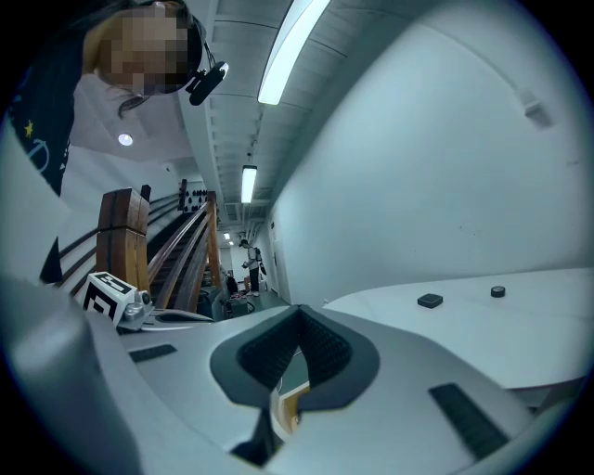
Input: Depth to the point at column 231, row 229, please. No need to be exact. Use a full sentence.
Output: The z-distance from the camera to the point at column 231, row 229 is 4.2 m.
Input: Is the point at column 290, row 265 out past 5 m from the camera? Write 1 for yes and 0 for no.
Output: 0
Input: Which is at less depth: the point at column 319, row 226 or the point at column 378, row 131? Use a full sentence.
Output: Comparing how far the point at column 319, row 226 and the point at column 378, row 131 are from the camera, the nearer is the point at column 378, row 131.
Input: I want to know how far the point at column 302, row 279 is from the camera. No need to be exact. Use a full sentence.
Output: Looking through the camera, the point at column 302, row 279 is about 2.0 m away.
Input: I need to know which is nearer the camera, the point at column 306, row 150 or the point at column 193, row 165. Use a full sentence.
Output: In this photo, of the point at column 306, row 150 and the point at column 193, row 165, the one closer to the camera is the point at column 306, row 150.
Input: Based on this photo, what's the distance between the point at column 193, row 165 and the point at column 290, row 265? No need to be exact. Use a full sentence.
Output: The distance separating the point at column 193, row 165 and the point at column 290, row 265 is roughly 5.3 m.
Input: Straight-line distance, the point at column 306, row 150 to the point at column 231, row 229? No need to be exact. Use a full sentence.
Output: From the point at column 306, row 150 to the point at column 231, row 229 it is 3.6 m.
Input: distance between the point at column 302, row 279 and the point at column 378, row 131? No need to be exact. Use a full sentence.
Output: The 3D distance between the point at column 302, row 279 and the point at column 378, row 131 comes to 1.9 m.
